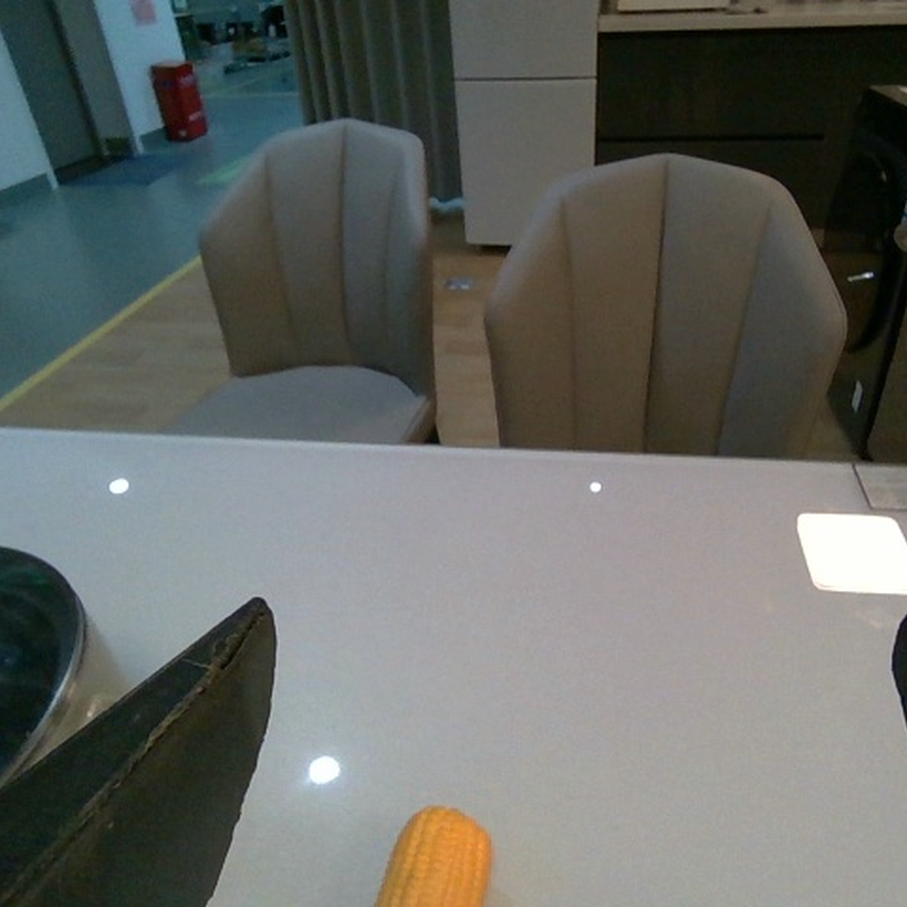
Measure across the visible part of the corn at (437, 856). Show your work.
Physical size ≈ 5.3 cm
Edge pixels: (392, 856), (492, 856)
Size in pixels = 492 - 392 = 100 px
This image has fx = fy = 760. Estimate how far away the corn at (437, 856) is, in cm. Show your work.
Distance = focal length × physical size / size in pixels = 760 × 5.3 / 100 = 40.3 cm
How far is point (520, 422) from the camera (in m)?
1.032
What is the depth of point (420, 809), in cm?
45.1
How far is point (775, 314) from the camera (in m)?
0.957
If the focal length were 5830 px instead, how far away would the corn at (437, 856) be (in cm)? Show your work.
Distance = focal length × physical size / size in pixels = 5830 × 5.3 / 100 = 309.0 cm
